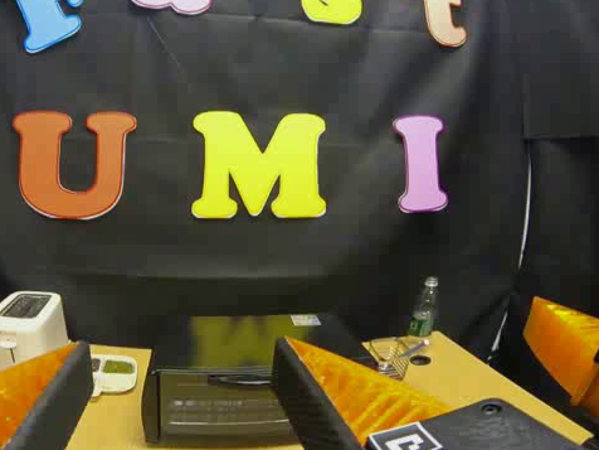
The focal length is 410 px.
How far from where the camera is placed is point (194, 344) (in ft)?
1.78

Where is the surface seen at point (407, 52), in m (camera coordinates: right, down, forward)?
(0.324, -0.515, 0.993)

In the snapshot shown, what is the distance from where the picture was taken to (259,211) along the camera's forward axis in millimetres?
950

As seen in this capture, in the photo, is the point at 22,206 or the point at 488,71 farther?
the point at 488,71

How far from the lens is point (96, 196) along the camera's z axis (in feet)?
2.71

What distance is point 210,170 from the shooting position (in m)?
0.91

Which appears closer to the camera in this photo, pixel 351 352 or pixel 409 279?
pixel 351 352

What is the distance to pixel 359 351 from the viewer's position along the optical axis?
1.827ft

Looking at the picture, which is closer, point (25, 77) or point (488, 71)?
point (25, 77)

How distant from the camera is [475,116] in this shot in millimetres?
1053

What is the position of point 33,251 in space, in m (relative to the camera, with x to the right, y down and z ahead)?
(-0.600, 0.088, 0.778)

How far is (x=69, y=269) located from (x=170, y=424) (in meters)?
0.53

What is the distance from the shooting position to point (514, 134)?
1.07 metres

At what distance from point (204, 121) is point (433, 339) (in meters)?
0.81

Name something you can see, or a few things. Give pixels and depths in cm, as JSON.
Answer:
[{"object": "oven", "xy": [223, 378], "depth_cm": 47.3}, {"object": "small white dish", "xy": [113, 371], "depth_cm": 67.3}]

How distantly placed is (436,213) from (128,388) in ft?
2.88

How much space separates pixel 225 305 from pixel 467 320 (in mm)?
730

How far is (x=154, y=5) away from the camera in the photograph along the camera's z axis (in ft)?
2.62
